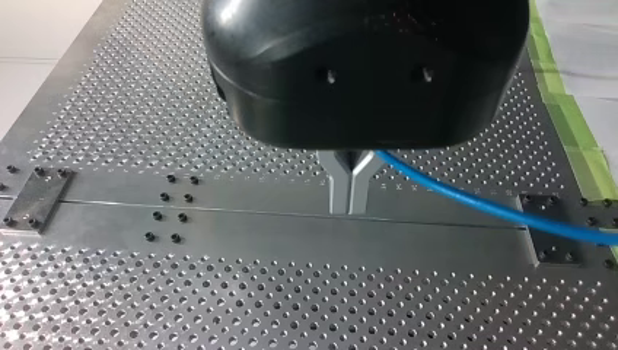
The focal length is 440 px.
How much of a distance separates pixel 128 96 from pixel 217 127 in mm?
159

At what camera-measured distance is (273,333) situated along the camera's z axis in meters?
0.449

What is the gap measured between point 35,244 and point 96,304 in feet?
0.387

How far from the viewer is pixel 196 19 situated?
82.8cm

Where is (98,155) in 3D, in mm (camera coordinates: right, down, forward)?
(-293, -46, 603)

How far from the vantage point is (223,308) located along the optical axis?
1.528 feet

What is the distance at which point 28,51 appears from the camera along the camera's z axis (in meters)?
0.785

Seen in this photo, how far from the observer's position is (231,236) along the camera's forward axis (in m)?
0.522

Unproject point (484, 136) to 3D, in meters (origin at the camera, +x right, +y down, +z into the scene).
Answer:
(0.245, -0.076, 0.639)

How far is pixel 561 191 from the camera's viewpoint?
57.3cm

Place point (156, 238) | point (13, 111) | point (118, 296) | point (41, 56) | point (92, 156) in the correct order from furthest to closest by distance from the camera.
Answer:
point (41, 56) > point (13, 111) > point (92, 156) > point (156, 238) > point (118, 296)

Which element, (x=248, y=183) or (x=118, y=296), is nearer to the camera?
(x=118, y=296)

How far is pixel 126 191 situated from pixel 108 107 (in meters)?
0.177

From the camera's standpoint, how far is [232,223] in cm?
53.4

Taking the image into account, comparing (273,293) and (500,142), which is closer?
(273,293)

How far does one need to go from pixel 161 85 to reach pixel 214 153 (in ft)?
0.599

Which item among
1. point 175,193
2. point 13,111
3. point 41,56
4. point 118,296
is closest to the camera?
point 118,296

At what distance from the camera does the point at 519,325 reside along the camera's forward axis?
458 millimetres

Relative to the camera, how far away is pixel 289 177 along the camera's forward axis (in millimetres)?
583

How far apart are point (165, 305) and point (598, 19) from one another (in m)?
0.935

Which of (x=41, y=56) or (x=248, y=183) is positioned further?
(x=41, y=56)

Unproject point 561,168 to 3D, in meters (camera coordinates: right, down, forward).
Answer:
(0.334, -0.028, 0.600)

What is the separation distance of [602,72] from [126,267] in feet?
2.616
